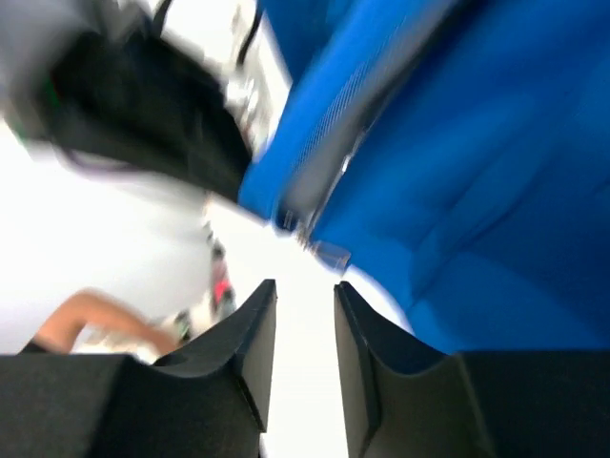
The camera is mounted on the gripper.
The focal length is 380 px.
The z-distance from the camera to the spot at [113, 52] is 14.6cm.
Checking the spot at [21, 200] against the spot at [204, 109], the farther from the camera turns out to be the spot at [21, 200].
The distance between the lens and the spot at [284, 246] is 43.8cm.
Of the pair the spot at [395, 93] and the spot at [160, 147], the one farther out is the spot at [160, 147].
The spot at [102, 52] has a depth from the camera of 14.5cm.
